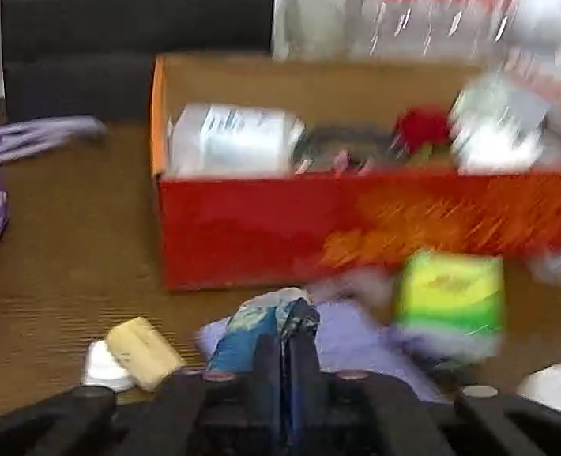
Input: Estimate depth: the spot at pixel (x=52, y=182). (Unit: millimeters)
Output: 415
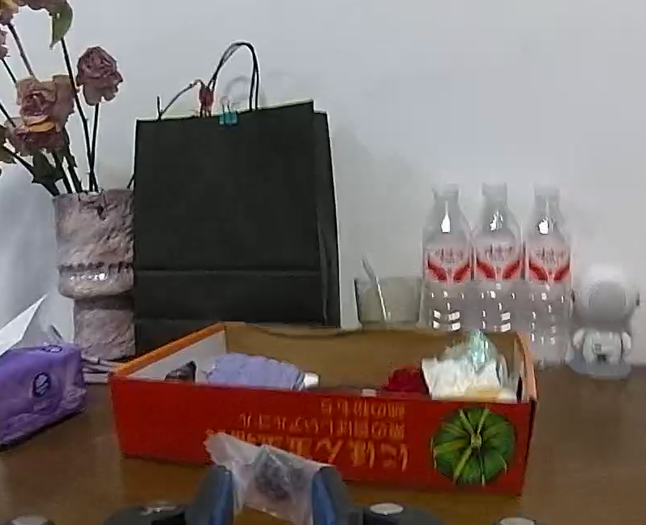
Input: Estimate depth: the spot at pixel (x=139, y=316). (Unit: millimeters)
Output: 741
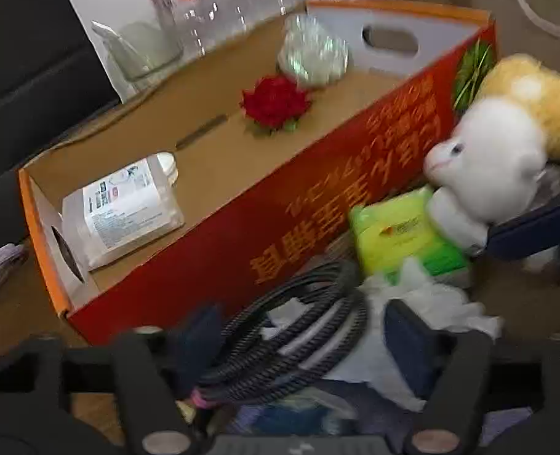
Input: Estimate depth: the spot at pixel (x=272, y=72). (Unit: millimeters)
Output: 429
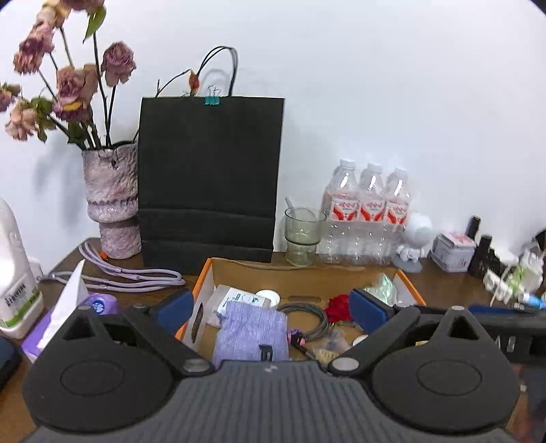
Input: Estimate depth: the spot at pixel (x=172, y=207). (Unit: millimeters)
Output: 416
